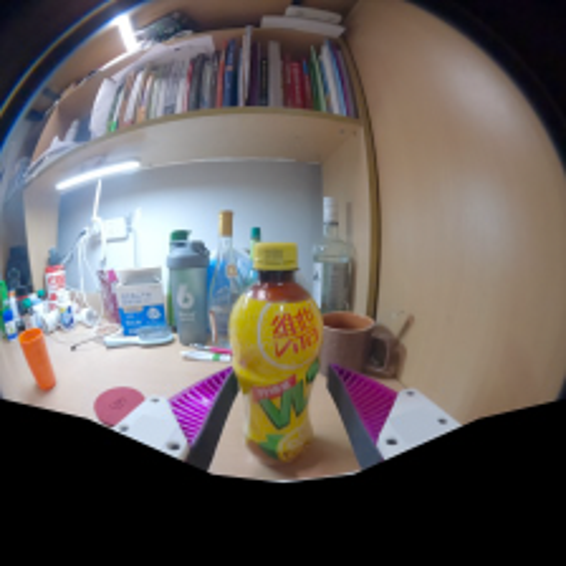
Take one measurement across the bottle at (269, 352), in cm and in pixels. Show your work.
Physical span: about 5.6 cm
Endpoints: (233, 352), (319, 352)
Span in pixels = 319 - 233 = 86 px
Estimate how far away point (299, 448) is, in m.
0.157
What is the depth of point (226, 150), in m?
0.475
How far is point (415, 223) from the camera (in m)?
0.286
